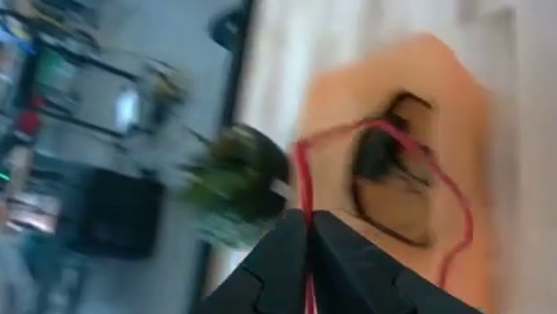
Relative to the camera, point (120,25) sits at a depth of 421.1 centimeters.
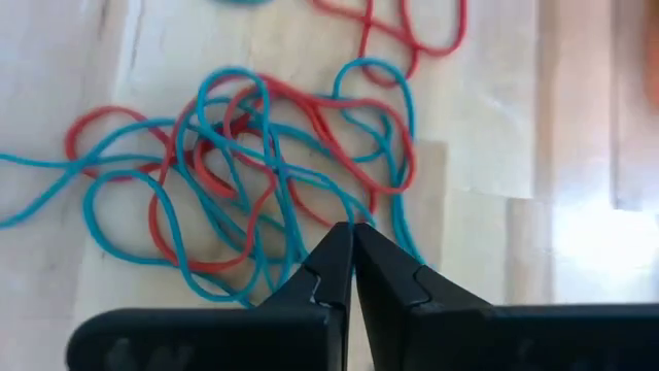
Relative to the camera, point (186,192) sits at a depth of 12.1 centimeters.
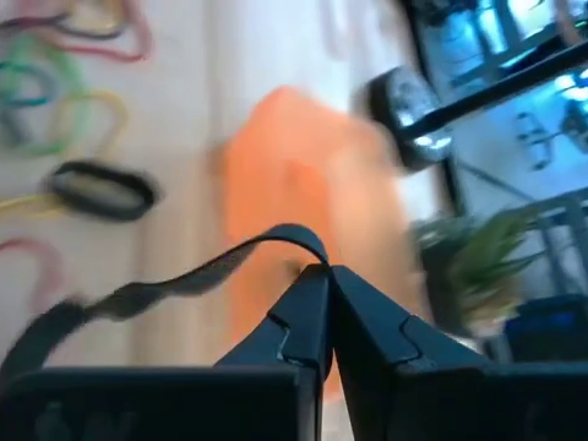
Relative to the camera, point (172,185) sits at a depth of 25.3 centimeters.
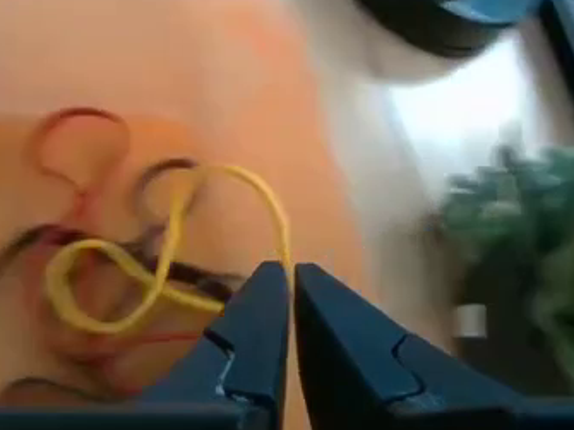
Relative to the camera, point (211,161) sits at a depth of 20.9 centimeters.
